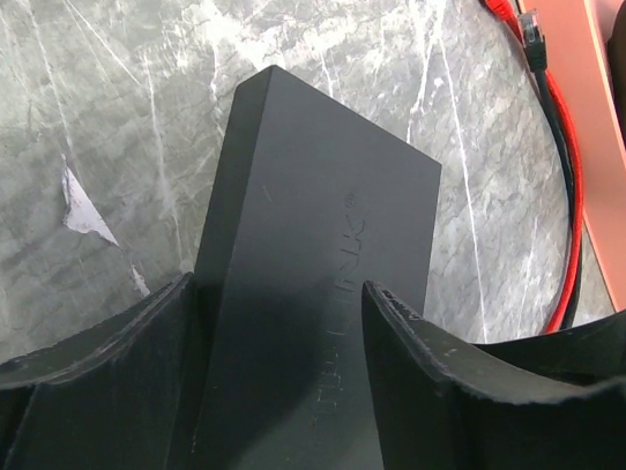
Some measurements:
Prompt: Depth reading at the surface at x=266, y=102?
Response: Approx. 6 inches.

Prompt: Depth of the surface at x=67, y=262 from the viewer?
Response: Approx. 5 inches.

Prompt: Depth-wise, the surface at x=550, y=161 or the surface at x=39, y=332: which comes first?
Response: The surface at x=39, y=332.

Prompt: How far is the surface at x=602, y=166 from me, looking through this camera?
Response: Approx. 14 inches.

Prompt: What's the z-distance of the surface at x=274, y=68 from the camera?
Response: Approx. 6 inches.

Prompt: How much distance lies between the surface at x=520, y=351 and the surface at x=550, y=161, point to point?
Response: Approx. 9 inches.

Prompt: depth from camera for the surface at x=520, y=351
Response: Approx. 7 inches.

